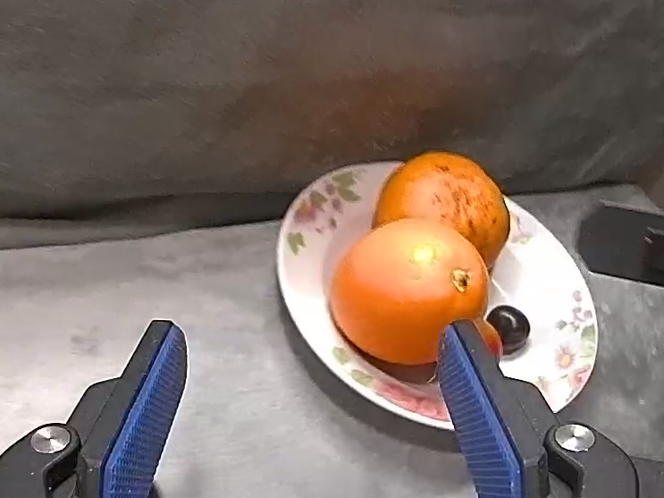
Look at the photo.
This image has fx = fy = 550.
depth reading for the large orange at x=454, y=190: 28 centimeters
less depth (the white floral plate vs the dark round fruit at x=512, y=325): the dark round fruit
